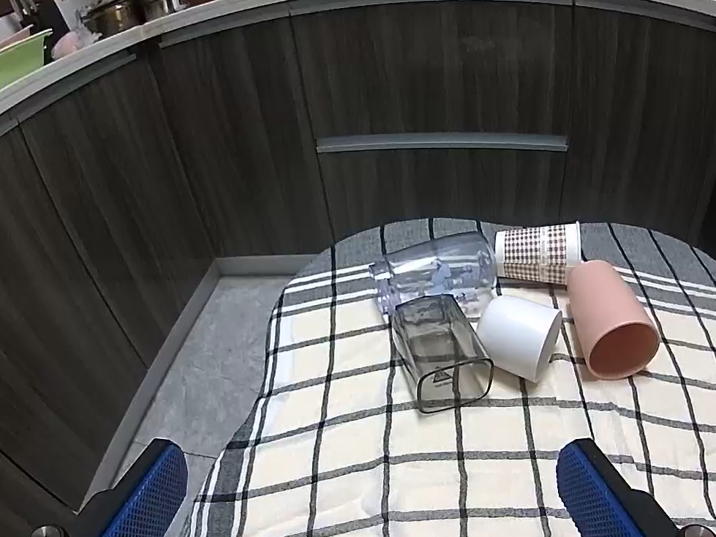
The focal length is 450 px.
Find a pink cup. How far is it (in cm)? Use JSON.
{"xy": [605, 325], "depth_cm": 35.4}
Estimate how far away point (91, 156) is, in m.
0.774
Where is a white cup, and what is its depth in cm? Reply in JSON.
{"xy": [516, 331], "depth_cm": 37.2}
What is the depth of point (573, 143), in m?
0.919
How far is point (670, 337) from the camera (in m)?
0.407
